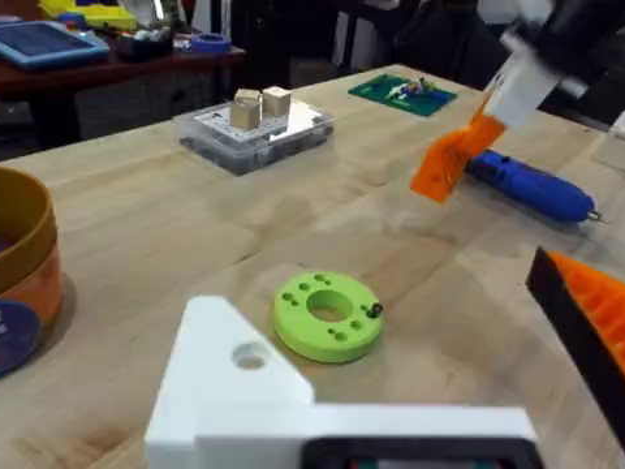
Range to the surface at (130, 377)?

About 327 mm from the camera.

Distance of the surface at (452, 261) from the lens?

Depth: 480 mm.

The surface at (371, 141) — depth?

It's 708 mm away.

